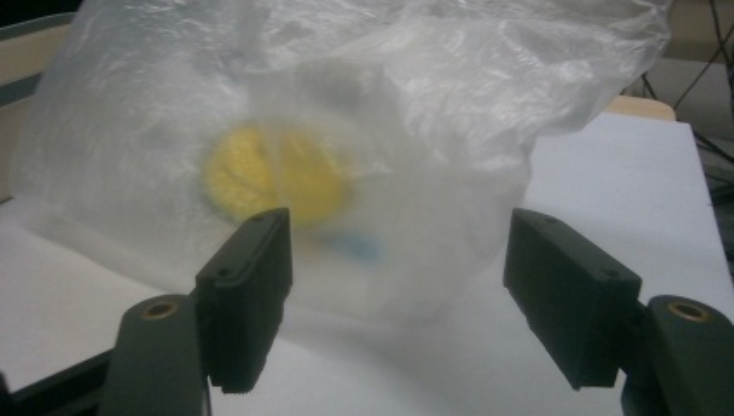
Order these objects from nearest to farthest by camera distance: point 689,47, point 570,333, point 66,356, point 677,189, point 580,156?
point 570,333 → point 66,356 → point 677,189 → point 580,156 → point 689,47

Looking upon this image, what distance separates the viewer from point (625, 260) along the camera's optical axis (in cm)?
24.4

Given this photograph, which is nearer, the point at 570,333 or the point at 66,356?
the point at 570,333

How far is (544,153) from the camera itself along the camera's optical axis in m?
0.337

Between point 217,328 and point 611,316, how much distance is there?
0.237 feet

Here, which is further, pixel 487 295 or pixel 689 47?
pixel 689 47

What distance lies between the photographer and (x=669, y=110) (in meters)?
0.423

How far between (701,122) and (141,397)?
1.813 metres

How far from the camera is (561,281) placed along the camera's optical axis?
77 millimetres

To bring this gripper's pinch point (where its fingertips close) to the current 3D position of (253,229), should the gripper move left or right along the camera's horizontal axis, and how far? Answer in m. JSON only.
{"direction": "left", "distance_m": 0.035}

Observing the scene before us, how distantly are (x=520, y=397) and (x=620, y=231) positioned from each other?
0.151 metres

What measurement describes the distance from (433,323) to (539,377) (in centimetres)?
5.9

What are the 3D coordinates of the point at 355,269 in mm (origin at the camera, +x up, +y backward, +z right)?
(-38, -232, -7)

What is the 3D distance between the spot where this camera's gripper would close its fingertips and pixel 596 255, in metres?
0.053

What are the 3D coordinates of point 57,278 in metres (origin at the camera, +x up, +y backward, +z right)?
(-0.049, -0.262, -0.216)

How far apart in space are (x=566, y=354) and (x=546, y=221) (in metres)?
0.031

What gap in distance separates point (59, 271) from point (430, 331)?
262 mm

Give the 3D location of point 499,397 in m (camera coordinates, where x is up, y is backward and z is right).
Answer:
(-0.094, -0.185, 0.066)

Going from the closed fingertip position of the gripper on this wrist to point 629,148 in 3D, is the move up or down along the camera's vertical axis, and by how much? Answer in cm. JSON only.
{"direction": "up", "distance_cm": 6.1}

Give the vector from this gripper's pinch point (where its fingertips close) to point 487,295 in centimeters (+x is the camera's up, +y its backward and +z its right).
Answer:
(-4.5, -11.1, 6.3)

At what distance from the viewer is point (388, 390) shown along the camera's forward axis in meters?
0.191

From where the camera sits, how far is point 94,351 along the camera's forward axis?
0.717 ft

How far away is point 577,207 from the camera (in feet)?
0.929

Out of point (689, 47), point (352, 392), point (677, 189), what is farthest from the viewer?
point (689, 47)

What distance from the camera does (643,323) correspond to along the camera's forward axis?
6.6 centimetres

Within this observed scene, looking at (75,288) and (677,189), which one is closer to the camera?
(75,288)

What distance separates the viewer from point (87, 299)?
0.809 ft
